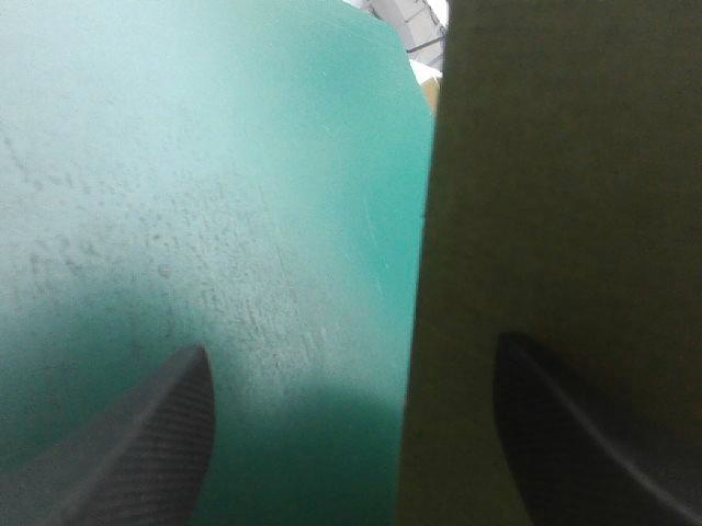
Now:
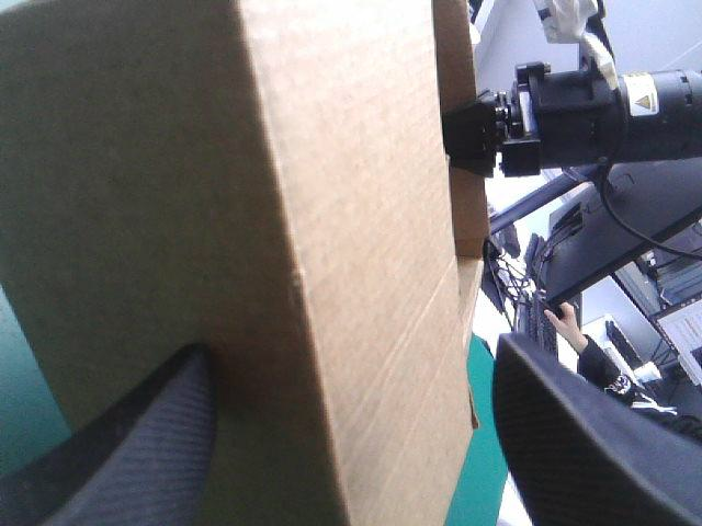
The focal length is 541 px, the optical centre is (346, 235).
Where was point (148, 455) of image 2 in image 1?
on the gripper
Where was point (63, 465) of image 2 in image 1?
on the gripper
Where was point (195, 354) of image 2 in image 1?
on the gripper
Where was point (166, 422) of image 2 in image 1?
on the gripper
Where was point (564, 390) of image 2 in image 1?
on the gripper
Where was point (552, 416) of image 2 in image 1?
on the gripper
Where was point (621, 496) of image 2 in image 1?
on the gripper
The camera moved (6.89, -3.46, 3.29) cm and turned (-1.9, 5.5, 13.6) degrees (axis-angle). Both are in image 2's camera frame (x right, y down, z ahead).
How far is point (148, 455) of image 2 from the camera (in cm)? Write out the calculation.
In image 1: it moves with the camera, so can't triangulate
Depth: about 8.5 cm
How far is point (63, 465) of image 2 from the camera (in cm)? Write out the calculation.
In image 1: it moves with the camera, so can't triangulate
Depth: about 7.3 cm
